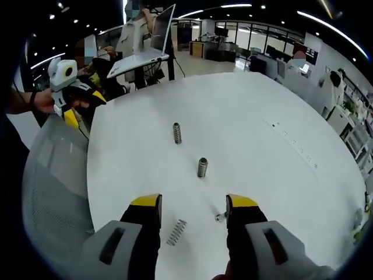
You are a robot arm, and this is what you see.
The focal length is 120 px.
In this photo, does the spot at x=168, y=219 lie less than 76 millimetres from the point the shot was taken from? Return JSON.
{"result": false}
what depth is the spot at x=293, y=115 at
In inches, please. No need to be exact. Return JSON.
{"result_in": 17}
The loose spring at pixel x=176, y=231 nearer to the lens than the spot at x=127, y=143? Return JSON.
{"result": true}
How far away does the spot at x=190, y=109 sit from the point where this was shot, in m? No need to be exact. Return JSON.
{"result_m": 0.40}
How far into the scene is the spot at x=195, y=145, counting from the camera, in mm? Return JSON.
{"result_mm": 303}
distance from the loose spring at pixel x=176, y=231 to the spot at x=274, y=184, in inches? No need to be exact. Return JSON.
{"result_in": 9}
